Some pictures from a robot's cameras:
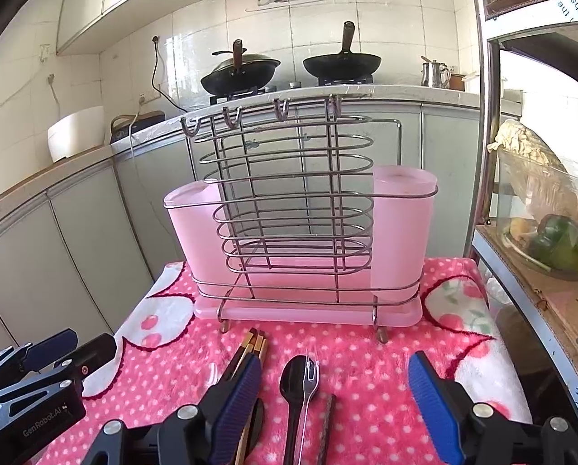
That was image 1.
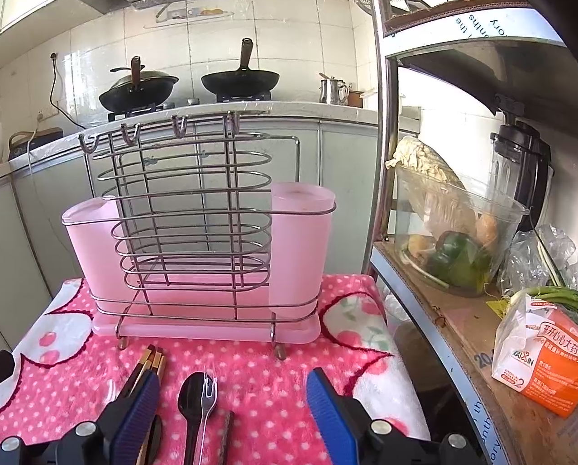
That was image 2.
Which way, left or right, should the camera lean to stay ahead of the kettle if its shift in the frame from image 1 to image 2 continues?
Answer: left
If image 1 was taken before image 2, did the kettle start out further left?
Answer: no
